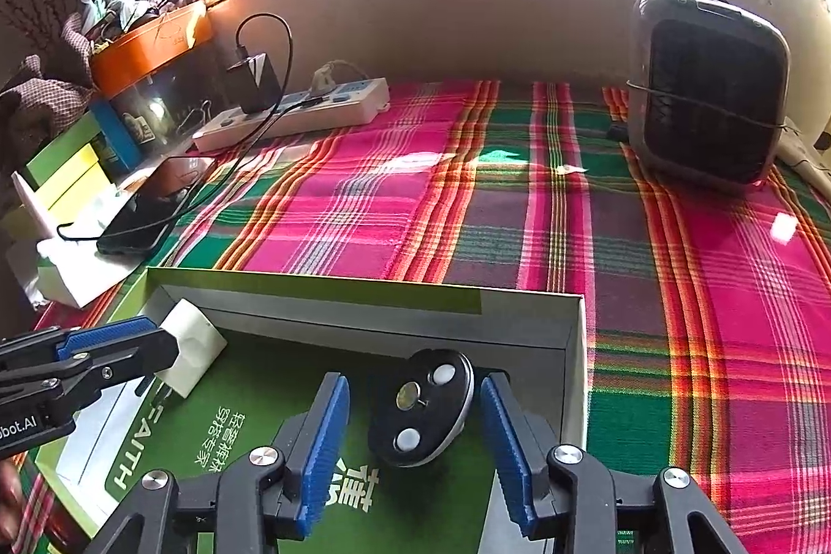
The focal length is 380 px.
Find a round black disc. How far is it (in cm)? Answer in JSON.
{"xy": [423, 407], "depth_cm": 12.4}
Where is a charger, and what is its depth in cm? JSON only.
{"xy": [192, 346], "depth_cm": 16.1}
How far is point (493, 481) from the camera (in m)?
0.12
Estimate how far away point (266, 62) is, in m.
0.37
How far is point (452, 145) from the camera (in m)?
0.28
